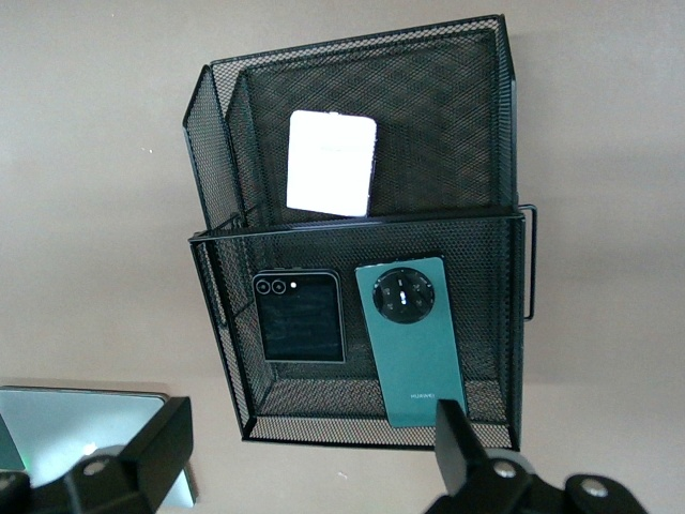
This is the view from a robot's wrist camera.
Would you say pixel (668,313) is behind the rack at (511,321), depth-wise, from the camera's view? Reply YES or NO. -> YES
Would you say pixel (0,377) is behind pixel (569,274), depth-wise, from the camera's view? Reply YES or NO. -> YES
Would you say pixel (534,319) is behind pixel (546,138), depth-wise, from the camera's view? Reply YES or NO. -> YES
